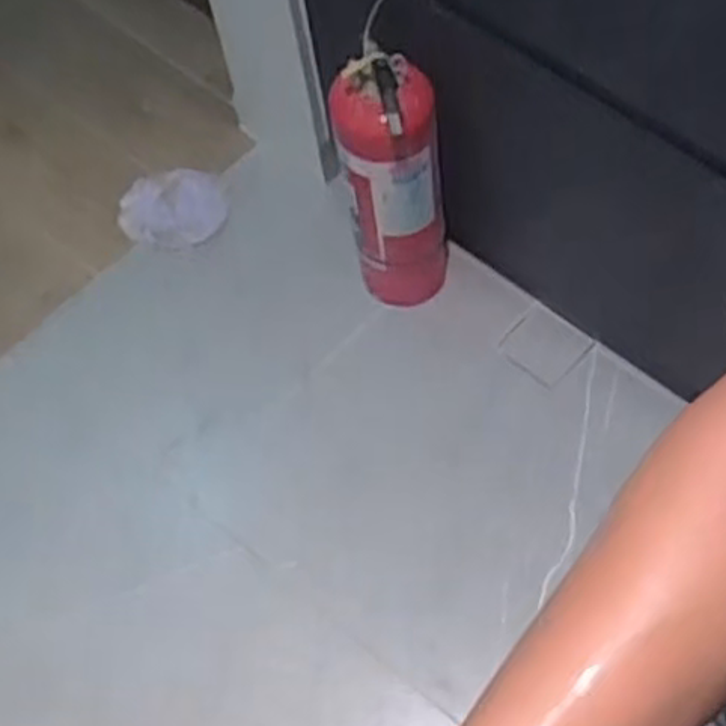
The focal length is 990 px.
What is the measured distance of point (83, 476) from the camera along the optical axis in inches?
61.94

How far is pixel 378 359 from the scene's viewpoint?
1.68 metres

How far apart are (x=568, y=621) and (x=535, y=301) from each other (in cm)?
132.3

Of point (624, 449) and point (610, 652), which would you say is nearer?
point (610, 652)

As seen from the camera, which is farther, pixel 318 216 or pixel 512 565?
pixel 318 216

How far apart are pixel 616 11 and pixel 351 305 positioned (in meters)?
0.77

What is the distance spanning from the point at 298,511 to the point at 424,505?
0.629 feet

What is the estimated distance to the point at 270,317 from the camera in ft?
5.70

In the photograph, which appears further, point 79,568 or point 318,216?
point 318,216

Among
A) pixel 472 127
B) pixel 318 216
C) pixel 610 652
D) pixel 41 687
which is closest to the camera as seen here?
pixel 610 652

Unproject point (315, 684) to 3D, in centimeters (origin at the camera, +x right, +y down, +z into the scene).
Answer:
(-6.6, 44.9, 136.4)

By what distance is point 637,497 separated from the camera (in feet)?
1.20

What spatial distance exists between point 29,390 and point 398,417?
0.58 metres

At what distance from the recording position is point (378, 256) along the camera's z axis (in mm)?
1605

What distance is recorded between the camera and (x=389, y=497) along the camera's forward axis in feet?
5.02

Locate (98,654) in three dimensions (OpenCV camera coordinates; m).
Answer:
(-0.359, 0.405, 1.403)

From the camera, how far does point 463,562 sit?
142.1 centimetres

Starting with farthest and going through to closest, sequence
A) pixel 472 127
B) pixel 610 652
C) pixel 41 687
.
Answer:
pixel 472 127, pixel 41 687, pixel 610 652

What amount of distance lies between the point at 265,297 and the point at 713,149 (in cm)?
91.4

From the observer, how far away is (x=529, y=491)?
1.46 metres

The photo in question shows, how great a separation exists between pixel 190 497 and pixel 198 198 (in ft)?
1.92

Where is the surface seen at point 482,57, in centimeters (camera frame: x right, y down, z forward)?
(17.4, -42.4, 144.0)

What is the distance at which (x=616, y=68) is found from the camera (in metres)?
1.08
